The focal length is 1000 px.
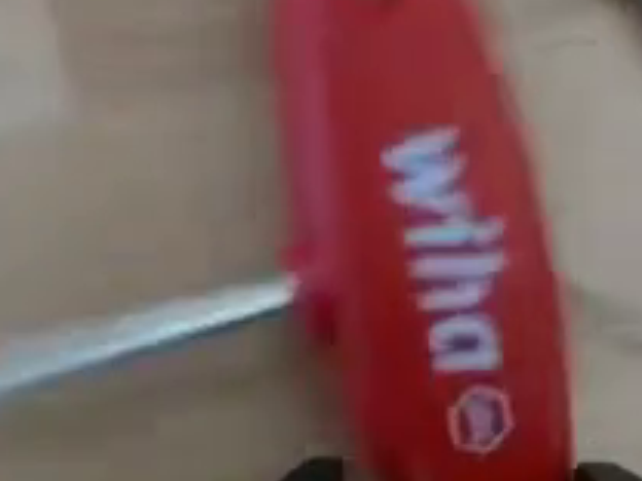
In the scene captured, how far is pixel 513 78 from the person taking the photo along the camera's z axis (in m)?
0.115

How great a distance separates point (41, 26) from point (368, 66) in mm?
33

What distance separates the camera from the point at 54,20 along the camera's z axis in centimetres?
10.4

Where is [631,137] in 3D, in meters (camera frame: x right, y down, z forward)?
(0.037, -0.012, 0.119)

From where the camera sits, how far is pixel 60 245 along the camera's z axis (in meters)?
0.103

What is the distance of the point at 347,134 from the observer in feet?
0.324

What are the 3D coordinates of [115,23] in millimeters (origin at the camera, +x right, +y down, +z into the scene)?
(-21, -22, 105)

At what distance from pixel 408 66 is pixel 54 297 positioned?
0.043m

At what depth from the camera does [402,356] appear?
9.8cm

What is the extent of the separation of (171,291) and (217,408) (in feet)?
0.044

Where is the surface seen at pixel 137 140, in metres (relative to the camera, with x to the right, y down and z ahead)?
(-0.019, -0.010, 0.105)

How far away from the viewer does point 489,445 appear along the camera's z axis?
0.325ft

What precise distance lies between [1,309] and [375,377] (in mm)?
38

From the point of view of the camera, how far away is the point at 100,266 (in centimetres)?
10.4

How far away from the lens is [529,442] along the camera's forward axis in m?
0.100

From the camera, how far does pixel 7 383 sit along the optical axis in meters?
0.102

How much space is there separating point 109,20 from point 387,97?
3.0 cm
